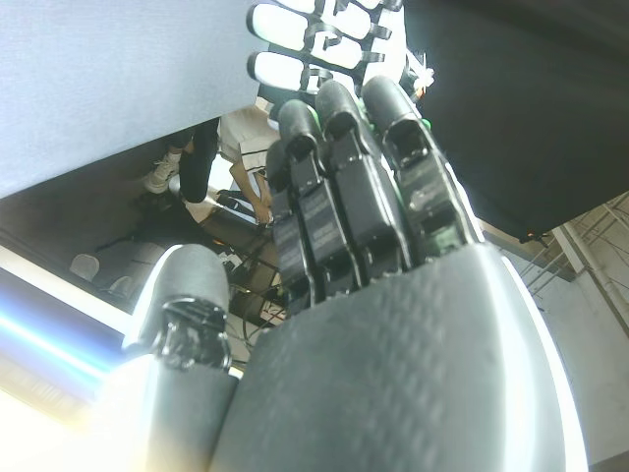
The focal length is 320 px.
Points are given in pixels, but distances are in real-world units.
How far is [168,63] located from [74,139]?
0.442ft

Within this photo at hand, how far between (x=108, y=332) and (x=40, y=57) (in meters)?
0.337

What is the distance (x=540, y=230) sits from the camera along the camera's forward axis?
1048mm

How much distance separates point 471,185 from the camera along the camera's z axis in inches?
39.56

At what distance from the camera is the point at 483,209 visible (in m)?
1.052

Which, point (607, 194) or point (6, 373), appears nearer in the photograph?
point (6, 373)

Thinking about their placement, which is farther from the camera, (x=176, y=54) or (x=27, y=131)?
(x=176, y=54)

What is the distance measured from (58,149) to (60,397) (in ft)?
0.947

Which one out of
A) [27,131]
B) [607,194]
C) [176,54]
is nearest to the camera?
[27,131]

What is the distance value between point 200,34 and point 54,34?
0.180 metres

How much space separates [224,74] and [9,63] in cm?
29.0

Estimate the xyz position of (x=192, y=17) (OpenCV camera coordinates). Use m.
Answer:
(-0.157, -0.254, 0.347)

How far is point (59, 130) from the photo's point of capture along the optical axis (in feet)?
0.867

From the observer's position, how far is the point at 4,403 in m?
0.352

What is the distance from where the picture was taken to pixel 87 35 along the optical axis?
0.822 feet

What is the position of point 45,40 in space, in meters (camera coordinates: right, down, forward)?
(-0.208, -0.151, 0.224)

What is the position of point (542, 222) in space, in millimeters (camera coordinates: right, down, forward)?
(652, -90, 1024)

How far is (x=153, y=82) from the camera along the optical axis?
1.121ft

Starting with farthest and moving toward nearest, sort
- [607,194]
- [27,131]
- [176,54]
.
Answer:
[607,194] → [176,54] → [27,131]

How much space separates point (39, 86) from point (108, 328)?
1.038ft

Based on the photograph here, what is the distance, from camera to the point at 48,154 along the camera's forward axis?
0.865ft

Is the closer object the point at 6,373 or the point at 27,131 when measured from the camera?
the point at 27,131

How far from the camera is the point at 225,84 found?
18.86 inches
